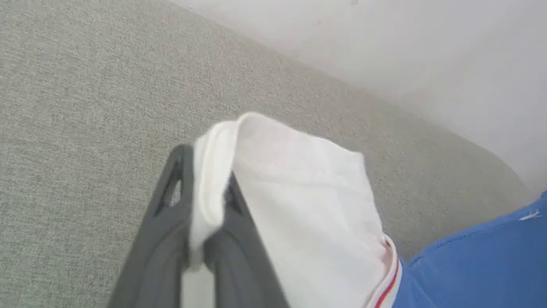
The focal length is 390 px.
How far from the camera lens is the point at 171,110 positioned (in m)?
0.258

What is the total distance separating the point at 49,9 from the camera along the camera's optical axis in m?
0.240

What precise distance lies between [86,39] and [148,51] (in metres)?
0.048

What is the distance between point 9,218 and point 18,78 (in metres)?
0.083

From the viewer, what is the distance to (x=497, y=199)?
534 millimetres

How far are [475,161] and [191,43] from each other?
42.9 cm

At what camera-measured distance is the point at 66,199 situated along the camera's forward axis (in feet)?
0.600

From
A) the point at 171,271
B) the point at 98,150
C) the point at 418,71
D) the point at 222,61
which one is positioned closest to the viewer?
the point at 171,271

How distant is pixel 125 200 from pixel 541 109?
803 mm

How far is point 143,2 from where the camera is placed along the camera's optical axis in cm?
32.0

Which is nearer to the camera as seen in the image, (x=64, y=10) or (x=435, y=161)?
(x=64, y=10)

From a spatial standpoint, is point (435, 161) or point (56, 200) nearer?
point (56, 200)

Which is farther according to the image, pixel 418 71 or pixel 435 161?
pixel 418 71

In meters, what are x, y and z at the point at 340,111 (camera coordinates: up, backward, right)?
(0.043, -0.409, 0.067)

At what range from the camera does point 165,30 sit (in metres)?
0.313

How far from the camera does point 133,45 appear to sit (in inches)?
10.74

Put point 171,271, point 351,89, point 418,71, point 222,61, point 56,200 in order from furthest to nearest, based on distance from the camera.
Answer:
1. point 418,71
2. point 351,89
3. point 222,61
4. point 56,200
5. point 171,271

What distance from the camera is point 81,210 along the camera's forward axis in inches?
7.30

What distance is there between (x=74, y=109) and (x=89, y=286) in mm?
98

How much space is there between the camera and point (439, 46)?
1.989ft

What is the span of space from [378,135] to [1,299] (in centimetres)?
36.3

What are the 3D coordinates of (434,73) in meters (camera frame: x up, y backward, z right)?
(0.130, -0.656, 0.255)

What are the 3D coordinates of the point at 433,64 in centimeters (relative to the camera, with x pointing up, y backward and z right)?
(14.1, -63.9, 24.8)
